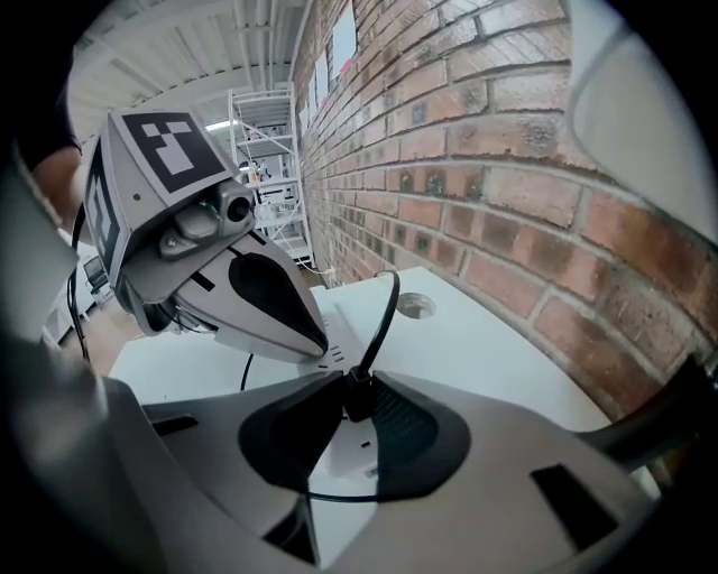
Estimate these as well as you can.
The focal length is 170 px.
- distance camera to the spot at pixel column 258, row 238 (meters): 0.123
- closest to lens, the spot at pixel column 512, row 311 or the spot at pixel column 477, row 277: spot at pixel column 512, row 311
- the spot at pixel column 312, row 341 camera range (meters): 0.113
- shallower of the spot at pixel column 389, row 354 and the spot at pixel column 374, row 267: spot at pixel column 389, row 354
